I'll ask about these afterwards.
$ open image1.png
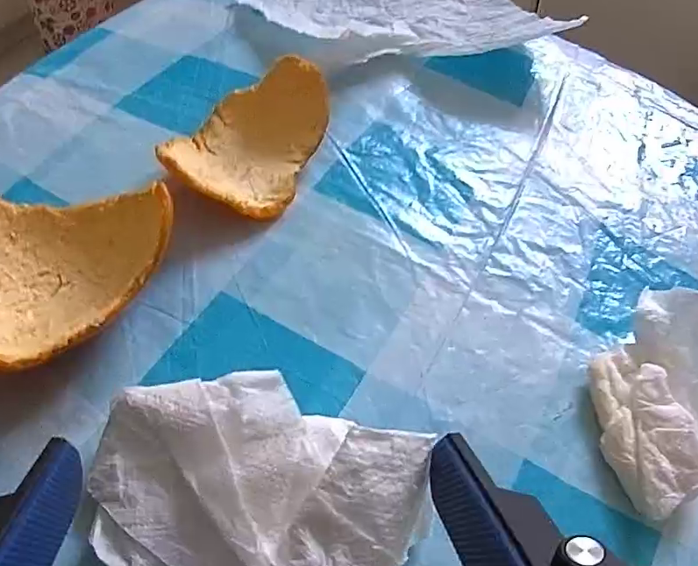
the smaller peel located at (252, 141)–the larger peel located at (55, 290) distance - 9.7 centimeters.
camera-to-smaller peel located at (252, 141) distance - 21.0 centimeters.
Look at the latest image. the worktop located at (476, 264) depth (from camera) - 19.0 centimeters.
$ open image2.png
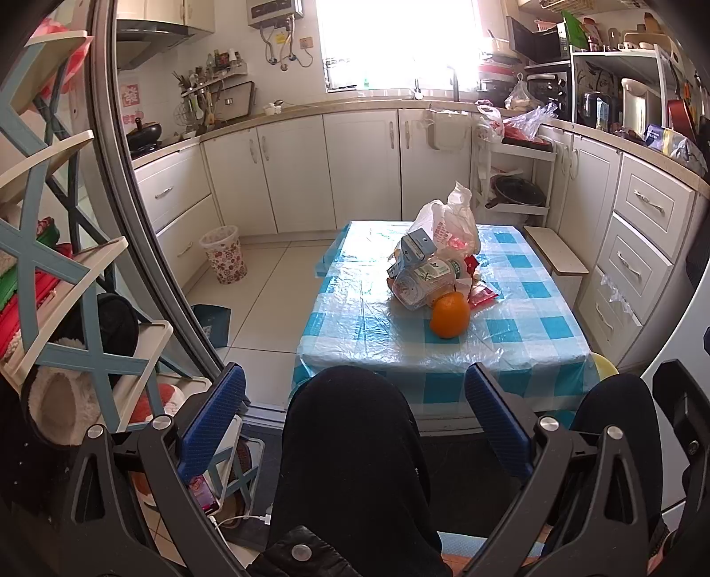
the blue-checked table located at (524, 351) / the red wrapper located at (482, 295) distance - 14.2 centimeters.
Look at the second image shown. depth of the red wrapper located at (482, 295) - 46.8 centimeters.
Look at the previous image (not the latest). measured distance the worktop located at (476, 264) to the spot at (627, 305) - 6.2 centimeters.
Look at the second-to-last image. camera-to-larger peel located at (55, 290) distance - 16.1 centimeters.
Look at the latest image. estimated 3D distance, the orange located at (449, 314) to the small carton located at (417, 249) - 10.9 centimeters.
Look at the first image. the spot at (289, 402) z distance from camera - 12.6 centimeters.
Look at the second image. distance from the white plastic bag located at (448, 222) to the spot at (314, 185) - 109.3 centimeters.
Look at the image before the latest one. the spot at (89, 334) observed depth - 13.7 centimeters.
